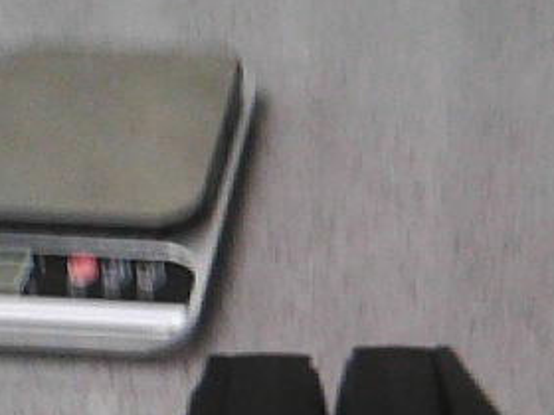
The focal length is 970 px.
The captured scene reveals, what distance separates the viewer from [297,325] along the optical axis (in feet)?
1.358

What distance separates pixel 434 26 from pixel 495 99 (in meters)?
0.085

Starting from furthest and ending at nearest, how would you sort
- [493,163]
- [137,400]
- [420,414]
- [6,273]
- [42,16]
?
[42,16] → [493,163] → [6,273] → [137,400] → [420,414]

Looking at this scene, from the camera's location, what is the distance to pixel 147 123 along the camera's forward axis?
1.540 feet

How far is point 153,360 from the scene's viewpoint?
0.403 m

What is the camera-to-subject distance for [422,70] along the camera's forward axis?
0.559 meters

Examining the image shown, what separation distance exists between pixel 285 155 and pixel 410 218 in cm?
7.9

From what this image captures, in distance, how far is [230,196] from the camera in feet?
1.493

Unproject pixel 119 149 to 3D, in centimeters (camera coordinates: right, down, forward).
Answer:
(-7.3, -2.7, 45.6)

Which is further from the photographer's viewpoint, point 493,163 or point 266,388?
point 493,163

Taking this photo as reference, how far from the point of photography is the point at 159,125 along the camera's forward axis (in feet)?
1.535

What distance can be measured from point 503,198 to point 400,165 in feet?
0.181

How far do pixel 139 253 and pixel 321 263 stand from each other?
8.2 cm

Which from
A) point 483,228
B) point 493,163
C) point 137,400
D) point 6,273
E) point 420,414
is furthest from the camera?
point 493,163

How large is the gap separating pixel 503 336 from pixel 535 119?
158mm

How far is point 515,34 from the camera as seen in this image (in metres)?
0.584

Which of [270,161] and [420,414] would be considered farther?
[270,161]

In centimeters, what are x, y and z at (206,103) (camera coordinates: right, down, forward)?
(-3.5, -5.1, 48.1)

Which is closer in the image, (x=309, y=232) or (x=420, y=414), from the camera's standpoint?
(x=420, y=414)

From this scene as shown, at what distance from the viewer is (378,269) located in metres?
0.436

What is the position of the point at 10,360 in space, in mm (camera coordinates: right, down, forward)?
(-109, 62, 407)

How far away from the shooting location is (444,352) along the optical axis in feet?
0.353

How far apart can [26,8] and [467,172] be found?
31.8 centimetres
